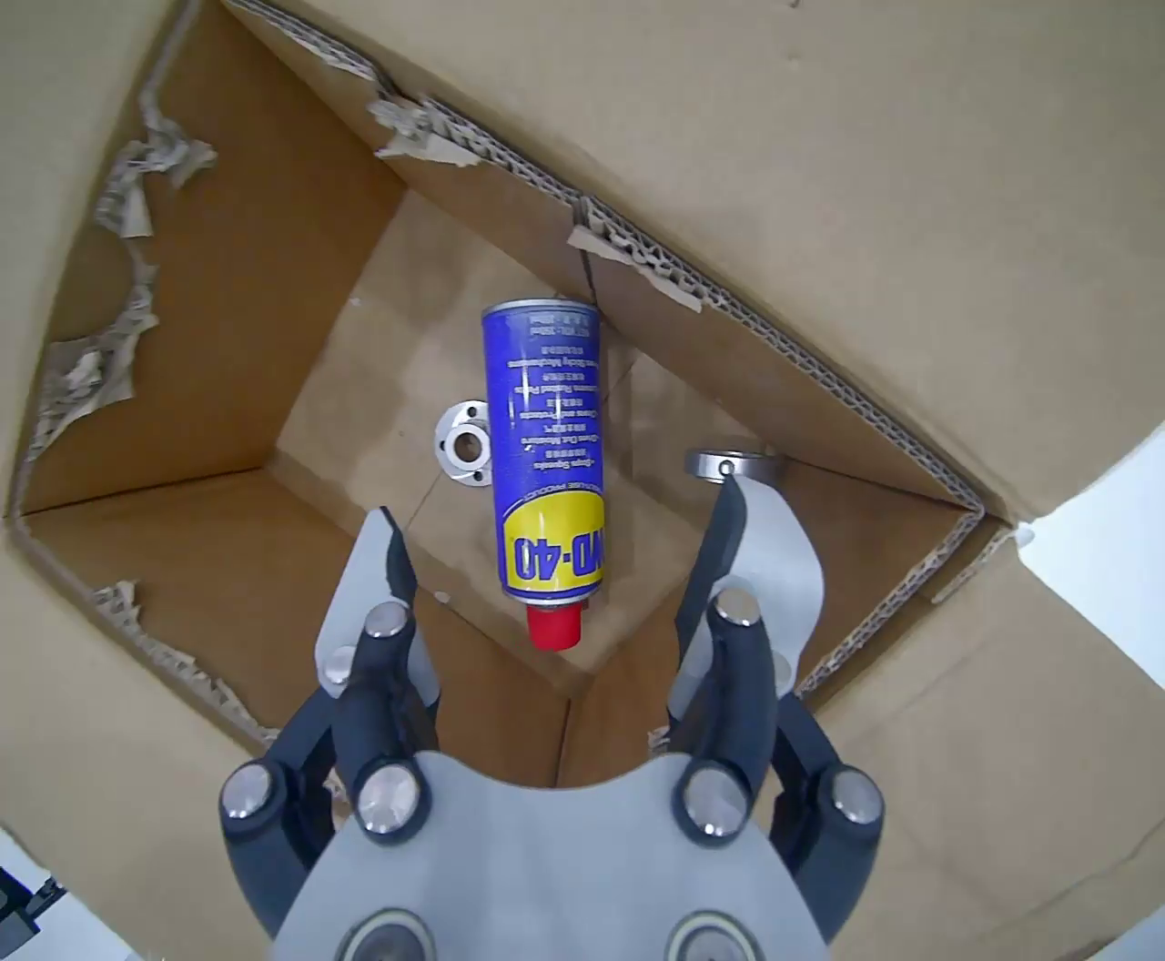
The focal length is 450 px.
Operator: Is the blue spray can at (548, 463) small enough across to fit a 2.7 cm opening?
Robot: No.
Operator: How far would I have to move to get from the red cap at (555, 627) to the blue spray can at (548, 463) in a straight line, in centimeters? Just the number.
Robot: 9.8
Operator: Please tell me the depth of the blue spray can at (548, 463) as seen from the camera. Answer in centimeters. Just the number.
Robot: 23.2
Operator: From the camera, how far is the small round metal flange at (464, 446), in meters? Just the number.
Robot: 0.294
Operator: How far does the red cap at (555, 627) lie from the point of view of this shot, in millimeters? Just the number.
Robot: 257
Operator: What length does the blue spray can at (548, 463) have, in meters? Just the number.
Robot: 0.197
